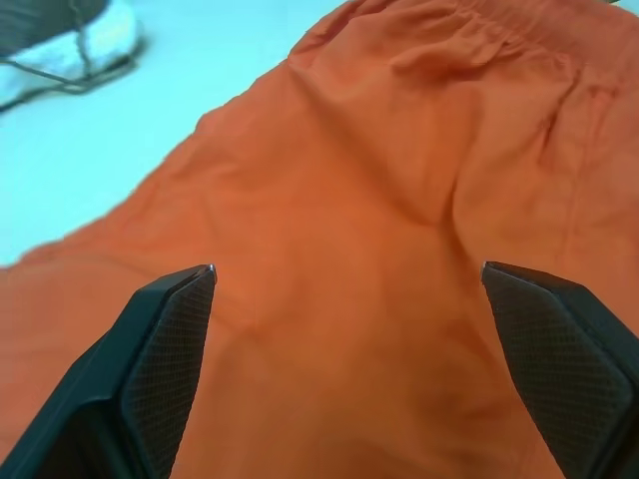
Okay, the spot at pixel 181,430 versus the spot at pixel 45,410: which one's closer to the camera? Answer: the spot at pixel 45,410
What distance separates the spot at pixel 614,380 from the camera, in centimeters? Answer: 6.0 cm
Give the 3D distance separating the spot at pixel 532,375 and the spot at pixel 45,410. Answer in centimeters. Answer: 8.8 cm
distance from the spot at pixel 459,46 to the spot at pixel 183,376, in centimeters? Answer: 19.1 cm
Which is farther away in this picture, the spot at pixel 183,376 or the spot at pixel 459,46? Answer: the spot at pixel 459,46
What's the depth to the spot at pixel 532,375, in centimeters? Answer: 8.3 cm
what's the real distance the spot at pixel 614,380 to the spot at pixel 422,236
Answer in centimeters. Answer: 11.2 cm
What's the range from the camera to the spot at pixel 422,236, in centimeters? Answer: 16.9 cm
